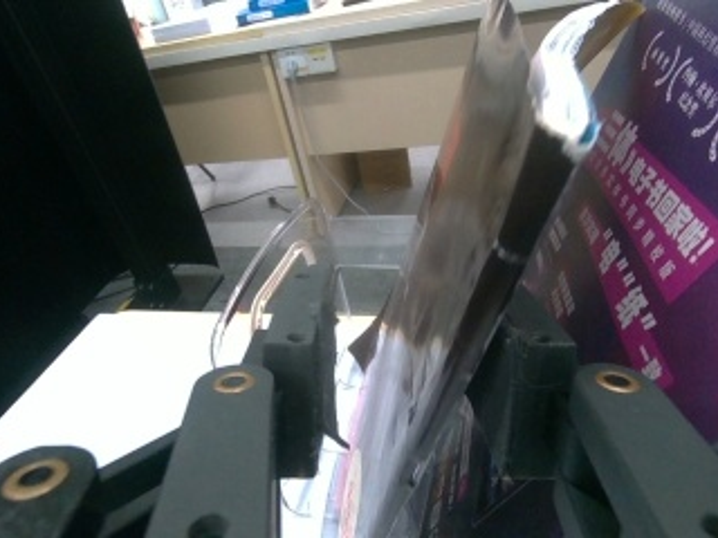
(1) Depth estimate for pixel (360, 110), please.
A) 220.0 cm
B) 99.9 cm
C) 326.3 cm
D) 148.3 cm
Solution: D
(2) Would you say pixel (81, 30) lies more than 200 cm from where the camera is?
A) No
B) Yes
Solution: A
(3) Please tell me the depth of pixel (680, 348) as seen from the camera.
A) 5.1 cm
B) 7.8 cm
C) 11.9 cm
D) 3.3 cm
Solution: C
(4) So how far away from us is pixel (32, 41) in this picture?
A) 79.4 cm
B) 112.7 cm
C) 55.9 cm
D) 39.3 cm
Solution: B
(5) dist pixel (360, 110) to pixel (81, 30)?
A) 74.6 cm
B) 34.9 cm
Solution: A
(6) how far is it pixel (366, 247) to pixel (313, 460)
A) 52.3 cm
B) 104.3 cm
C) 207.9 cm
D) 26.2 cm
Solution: D
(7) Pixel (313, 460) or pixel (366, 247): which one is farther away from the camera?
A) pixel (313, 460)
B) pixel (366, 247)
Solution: B
